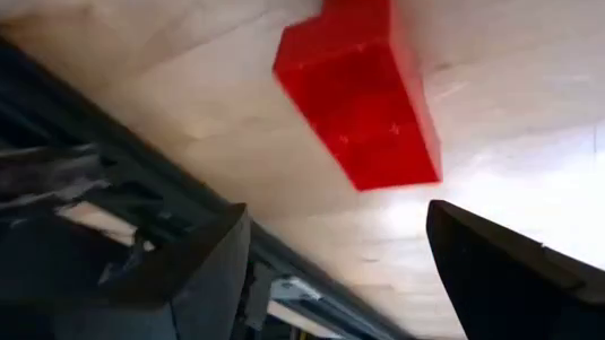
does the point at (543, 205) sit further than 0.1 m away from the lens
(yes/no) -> Yes
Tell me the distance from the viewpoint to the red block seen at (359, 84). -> 9.2 cm
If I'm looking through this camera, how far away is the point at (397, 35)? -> 9.4 cm
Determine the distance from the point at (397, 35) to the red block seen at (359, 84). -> 1.7 cm
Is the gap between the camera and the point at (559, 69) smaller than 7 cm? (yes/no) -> No
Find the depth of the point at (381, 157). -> 11.3 cm
